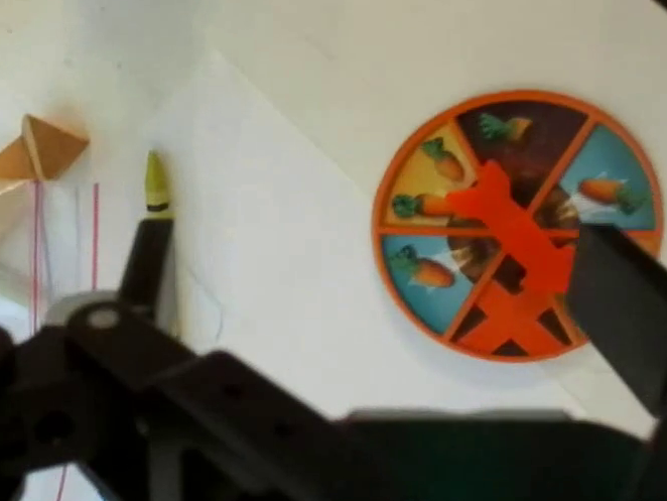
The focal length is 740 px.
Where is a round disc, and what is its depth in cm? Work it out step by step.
Position in the image: (492, 248)
Edge pixels: (422, 329), (603, 110)
Size in pixels = √((603 - 422)² + (329 - 110)²) = 284 px
True size ≈ 9.6 cm
Depth = focal length · true size / size in pixels = 740 · 9.6 / 284 = 25.0 cm
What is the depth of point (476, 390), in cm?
27.0
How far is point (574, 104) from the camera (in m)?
0.243
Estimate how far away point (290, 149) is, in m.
0.259
